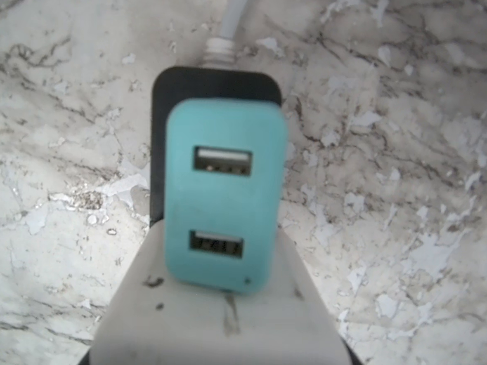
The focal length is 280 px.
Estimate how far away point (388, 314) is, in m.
0.164
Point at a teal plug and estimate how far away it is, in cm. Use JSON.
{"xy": [225, 136], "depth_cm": 5.9}
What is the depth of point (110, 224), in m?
0.146
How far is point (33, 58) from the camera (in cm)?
12.5
